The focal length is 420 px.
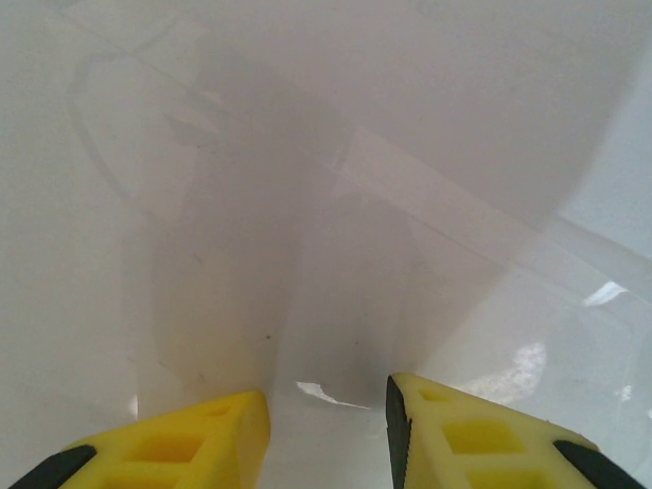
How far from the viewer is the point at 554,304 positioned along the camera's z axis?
0.318ft

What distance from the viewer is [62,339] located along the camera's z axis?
0.08 metres

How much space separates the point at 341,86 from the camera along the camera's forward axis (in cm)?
7.7

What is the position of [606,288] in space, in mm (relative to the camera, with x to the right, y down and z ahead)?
(66, 10, 98)

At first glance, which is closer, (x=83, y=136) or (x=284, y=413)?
(x=83, y=136)

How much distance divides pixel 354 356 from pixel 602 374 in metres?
0.06

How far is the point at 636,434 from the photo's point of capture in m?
0.11

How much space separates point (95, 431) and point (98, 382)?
0.040ft

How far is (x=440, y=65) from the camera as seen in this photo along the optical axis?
0.08 m

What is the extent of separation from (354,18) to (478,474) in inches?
3.00

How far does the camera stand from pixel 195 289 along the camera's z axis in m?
0.08

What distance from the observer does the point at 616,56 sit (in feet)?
0.28

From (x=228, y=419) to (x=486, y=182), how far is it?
68 mm

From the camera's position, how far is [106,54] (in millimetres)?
70

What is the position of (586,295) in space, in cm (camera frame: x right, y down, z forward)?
(6.1, 1.2, 9.8)

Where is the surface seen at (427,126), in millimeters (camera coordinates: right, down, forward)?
(20, -23, 82)

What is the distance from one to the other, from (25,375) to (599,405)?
134mm

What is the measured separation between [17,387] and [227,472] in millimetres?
51

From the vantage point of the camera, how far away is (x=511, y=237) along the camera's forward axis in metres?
0.09
